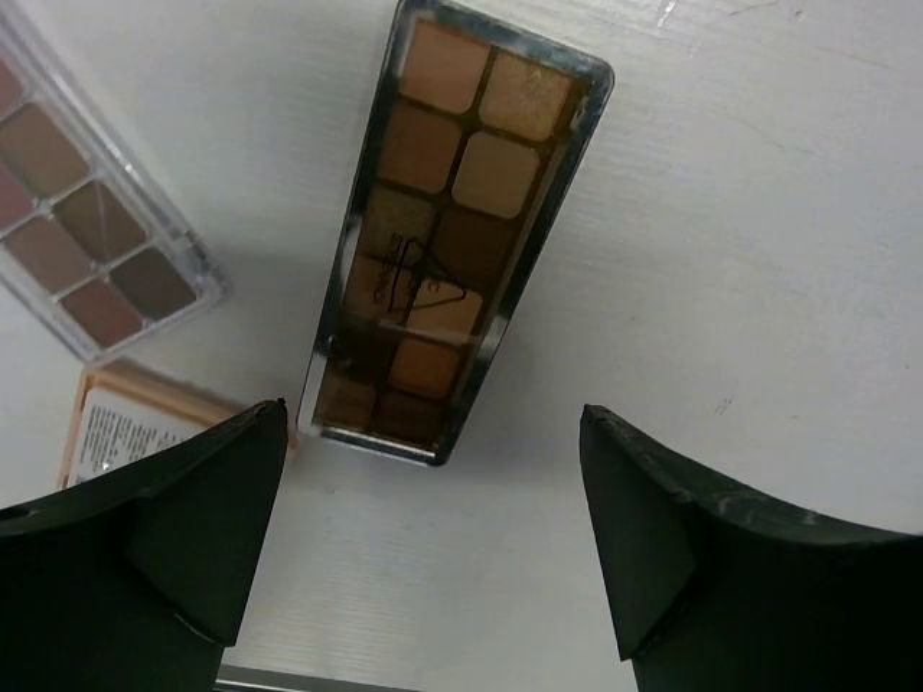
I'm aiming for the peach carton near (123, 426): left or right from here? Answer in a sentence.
Relative to my fingers, the peach carton near (123, 426) is on my left.
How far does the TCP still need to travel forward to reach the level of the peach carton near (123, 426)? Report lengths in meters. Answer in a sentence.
The forward offset of the peach carton near (123, 426) from the gripper's fingertips along the gripper's pointing direction is 0.015 m.
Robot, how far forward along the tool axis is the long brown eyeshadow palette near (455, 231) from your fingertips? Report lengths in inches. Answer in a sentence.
In the gripper's forward direction, the gap from the tips to the long brown eyeshadow palette near (455, 231) measures 1.6 in.
